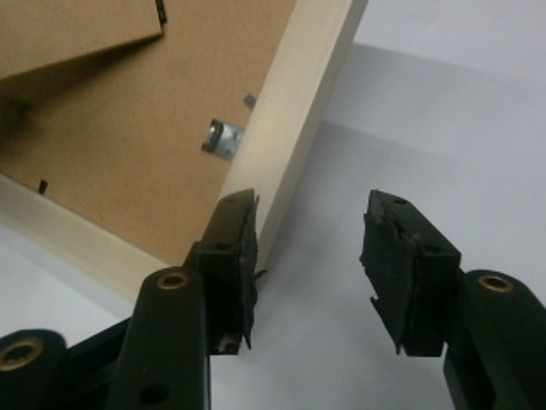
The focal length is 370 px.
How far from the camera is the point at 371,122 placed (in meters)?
0.224

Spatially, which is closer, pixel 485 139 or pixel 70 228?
pixel 70 228

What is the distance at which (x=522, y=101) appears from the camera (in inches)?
8.62

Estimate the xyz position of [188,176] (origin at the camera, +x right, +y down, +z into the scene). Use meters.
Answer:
(-0.036, -0.012, 0.159)

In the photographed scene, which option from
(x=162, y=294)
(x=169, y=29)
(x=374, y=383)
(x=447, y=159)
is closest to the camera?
(x=162, y=294)

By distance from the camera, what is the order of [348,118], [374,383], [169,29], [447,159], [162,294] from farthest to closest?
[348,118] > [447,159] > [169,29] > [374,383] > [162,294]

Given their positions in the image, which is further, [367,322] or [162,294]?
[367,322]

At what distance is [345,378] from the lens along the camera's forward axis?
0.147 meters

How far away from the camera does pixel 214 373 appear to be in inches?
6.06

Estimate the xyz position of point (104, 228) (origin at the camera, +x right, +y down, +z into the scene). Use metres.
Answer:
(-0.076, 0.010, 0.169)

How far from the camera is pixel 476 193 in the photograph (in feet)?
0.615

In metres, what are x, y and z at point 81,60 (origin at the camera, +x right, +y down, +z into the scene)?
(-0.096, -0.072, 0.184)

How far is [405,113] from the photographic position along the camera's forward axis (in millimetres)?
225

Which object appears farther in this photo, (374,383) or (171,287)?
(374,383)

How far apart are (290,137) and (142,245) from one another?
81 mm

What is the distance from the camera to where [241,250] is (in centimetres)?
7.7

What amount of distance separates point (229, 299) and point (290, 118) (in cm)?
8.5

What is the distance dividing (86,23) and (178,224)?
10.2 cm

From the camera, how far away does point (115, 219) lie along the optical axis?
16.9 centimetres

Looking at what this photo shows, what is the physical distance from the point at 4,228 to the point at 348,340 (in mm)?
197

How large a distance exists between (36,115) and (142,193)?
8.1 cm

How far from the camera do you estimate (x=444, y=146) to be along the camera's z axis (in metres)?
0.207
